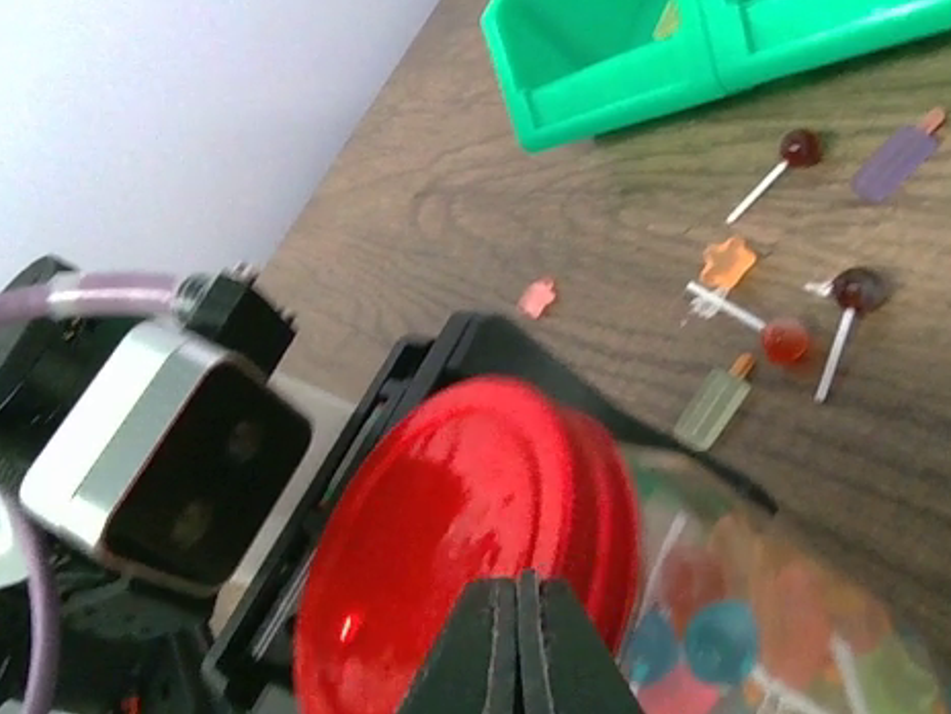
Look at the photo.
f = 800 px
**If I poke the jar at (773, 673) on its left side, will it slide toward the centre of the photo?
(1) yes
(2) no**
2

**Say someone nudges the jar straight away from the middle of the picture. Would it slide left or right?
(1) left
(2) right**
2

